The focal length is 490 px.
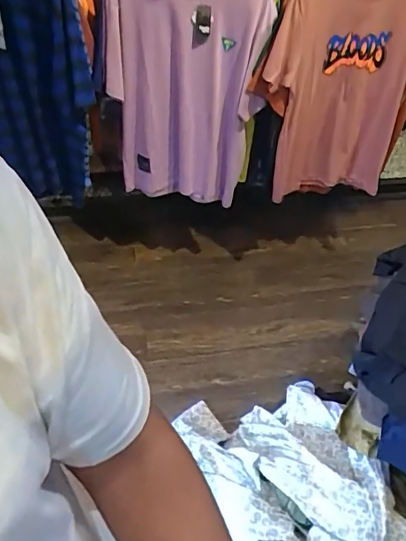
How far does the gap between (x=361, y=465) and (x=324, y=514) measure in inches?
6.30

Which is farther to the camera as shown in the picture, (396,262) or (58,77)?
(58,77)

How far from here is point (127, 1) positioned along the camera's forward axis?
1.419 meters

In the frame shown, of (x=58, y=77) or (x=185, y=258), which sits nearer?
(x=58, y=77)

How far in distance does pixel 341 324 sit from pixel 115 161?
1062 millimetres

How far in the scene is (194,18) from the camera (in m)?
1.376

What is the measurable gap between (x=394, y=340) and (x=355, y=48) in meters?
0.815

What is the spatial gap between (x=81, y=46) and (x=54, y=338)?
1340 mm

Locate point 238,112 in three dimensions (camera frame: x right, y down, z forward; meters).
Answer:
(0.112, -0.499, 1.525)

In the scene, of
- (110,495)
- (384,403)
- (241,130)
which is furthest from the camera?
(241,130)

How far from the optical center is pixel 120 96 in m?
1.583

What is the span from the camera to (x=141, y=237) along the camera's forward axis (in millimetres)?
2026

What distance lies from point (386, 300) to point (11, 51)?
48.87 inches

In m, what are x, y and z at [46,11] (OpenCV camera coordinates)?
(-0.434, -0.719, 1.339)

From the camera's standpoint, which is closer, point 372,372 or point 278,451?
point 372,372

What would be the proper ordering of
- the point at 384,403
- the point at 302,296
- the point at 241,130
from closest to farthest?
the point at 384,403 < the point at 241,130 < the point at 302,296

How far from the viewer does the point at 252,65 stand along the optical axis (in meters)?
1.429

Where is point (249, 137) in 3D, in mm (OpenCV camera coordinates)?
(154, -435, 1585)

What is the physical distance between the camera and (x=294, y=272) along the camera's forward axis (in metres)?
1.970

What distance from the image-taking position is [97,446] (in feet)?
1.252

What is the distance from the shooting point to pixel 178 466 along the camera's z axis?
0.416 m

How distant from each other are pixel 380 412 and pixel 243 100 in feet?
3.160

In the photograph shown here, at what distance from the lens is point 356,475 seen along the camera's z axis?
1275 mm
